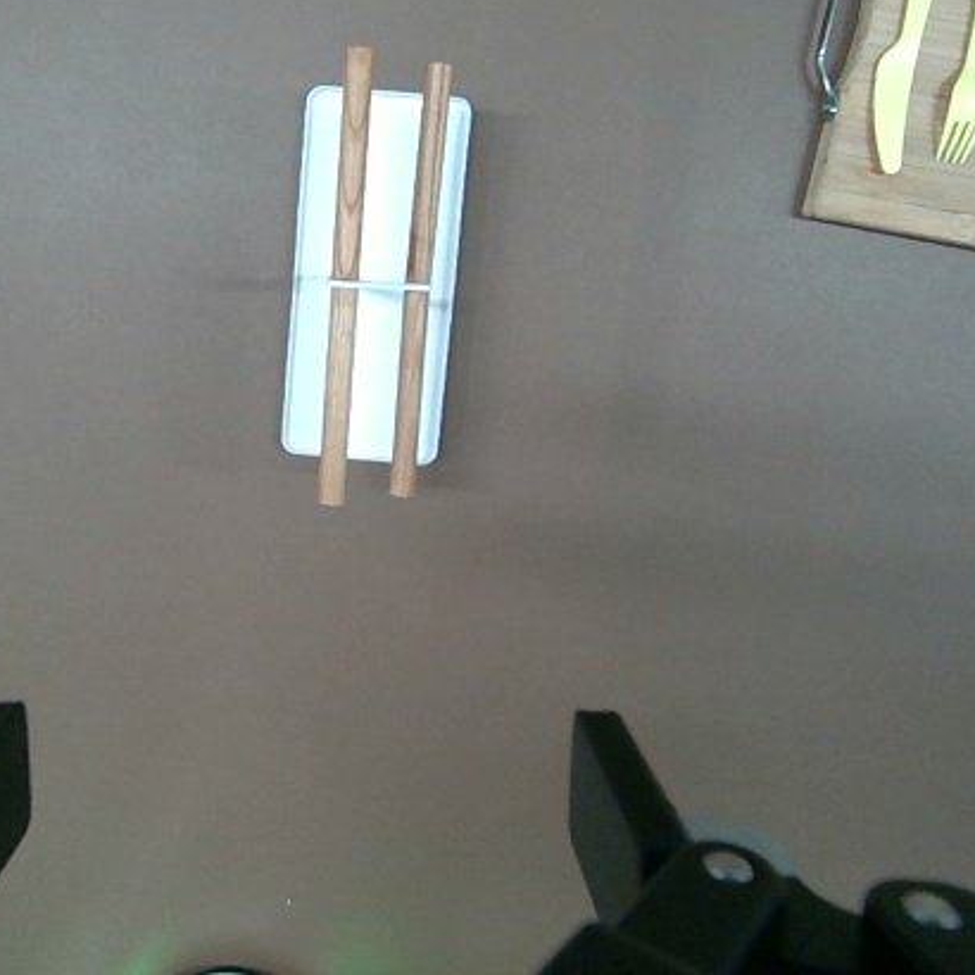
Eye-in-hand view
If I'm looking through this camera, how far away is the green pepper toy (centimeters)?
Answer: Can't see any green pepper toy
From the wrist camera view, is the flat white tray near (376, 274) on the gripper's left side? True or false?
Answer: False
